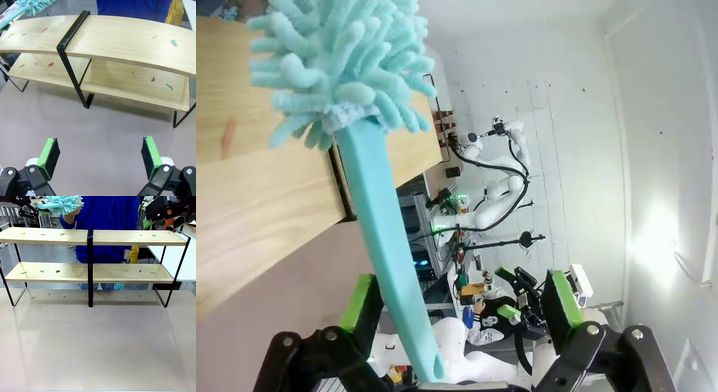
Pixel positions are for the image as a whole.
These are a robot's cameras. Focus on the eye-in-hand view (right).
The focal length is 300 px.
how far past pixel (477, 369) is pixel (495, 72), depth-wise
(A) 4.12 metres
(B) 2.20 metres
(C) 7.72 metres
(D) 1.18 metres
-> B
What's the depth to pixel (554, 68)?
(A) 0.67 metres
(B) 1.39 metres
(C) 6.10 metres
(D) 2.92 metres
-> D
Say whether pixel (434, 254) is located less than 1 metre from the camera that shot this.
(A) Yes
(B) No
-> B
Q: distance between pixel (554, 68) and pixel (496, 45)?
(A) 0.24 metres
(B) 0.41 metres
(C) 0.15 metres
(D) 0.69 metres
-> D
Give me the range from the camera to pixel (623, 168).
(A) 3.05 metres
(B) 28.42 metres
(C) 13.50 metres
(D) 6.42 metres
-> A
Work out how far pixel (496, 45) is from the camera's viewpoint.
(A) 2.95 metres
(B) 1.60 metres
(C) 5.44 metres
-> A
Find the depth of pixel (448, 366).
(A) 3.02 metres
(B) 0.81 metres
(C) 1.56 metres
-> B
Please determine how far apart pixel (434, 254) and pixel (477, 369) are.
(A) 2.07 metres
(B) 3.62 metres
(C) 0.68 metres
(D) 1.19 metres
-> D
